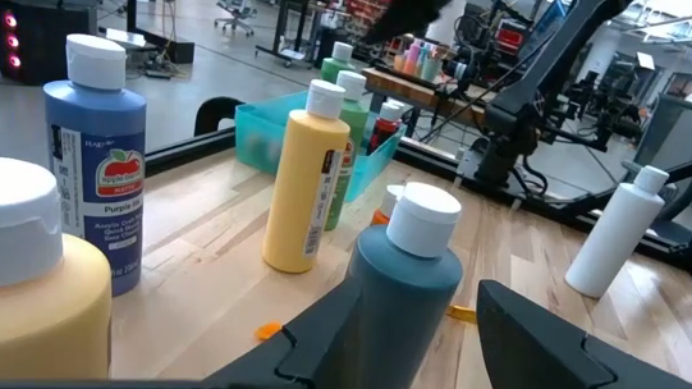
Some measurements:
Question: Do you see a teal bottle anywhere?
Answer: Yes.

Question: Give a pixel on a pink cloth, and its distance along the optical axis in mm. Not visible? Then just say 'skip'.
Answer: skip

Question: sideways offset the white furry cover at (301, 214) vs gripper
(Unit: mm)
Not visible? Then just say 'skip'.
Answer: skip

